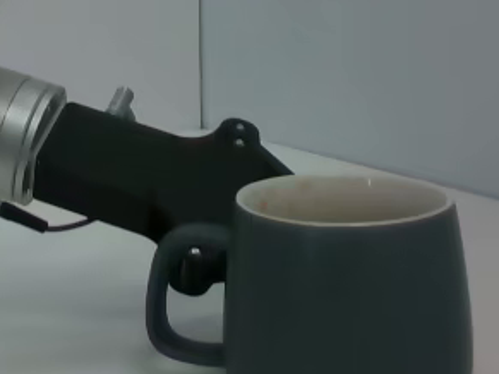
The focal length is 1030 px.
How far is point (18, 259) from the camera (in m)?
0.618
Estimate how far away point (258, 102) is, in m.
0.906
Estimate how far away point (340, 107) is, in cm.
81.5
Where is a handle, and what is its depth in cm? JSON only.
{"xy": [213, 237], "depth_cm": 42.6}
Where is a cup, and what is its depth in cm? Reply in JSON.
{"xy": [343, 350], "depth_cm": 36.6}
